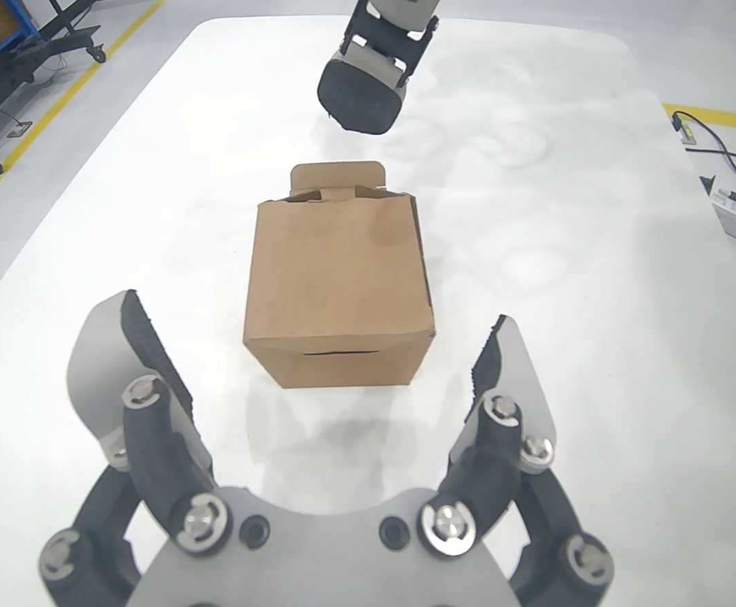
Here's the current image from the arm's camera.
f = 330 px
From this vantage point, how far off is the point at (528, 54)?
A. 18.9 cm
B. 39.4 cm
B.
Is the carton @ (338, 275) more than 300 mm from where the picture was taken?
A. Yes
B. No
B.
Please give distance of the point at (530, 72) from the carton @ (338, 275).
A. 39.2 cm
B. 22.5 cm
A.
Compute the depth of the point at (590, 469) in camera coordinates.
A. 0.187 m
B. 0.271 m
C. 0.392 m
A.
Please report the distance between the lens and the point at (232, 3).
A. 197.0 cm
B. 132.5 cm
A.
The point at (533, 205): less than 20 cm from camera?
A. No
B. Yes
A.
